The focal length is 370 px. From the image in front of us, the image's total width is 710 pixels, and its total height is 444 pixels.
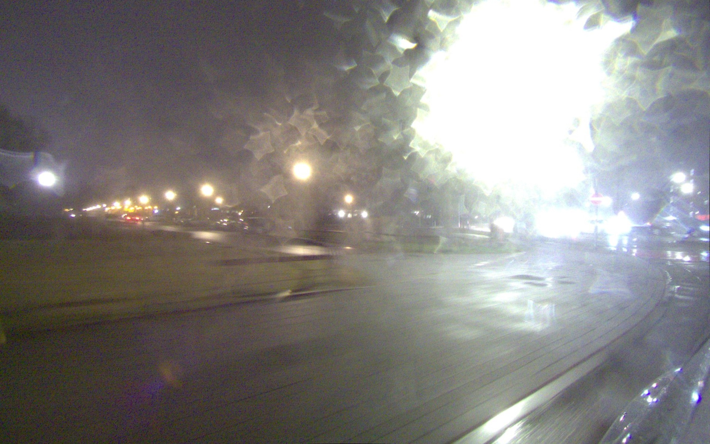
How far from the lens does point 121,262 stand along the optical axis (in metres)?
9.91

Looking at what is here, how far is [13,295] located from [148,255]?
21.3 feet

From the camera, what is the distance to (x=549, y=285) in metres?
7.91

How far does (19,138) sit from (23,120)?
512 cm

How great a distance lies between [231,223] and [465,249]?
29.7 metres

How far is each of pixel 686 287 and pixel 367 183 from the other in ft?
108

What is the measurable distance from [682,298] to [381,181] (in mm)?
33543

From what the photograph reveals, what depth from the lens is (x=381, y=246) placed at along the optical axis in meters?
18.0

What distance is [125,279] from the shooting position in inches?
278

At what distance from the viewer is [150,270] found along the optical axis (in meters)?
8.39

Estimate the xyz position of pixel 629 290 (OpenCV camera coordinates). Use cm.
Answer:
(577, 145, 759)

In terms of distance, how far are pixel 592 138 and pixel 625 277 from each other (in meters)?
12.2

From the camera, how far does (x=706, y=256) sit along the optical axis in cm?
1423

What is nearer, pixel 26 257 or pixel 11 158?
pixel 26 257

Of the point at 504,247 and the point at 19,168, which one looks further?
the point at 19,168

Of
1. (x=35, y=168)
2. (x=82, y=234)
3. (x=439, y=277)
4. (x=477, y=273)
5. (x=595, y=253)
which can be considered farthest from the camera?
(x=35, y=168)

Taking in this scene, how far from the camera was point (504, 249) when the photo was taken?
1593cm

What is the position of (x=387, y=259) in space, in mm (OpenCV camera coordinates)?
(1226, 1351, 12195)

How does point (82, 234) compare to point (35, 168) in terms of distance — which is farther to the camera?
point (35, 168)

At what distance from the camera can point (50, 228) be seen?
741 inches

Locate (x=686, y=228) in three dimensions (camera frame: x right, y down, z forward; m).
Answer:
(26.99, 0.86, 29.49)

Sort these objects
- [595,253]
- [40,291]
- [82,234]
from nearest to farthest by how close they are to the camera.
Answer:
1. [40,291]
2. [595,253]
3. [82,234]

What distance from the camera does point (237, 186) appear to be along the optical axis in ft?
214
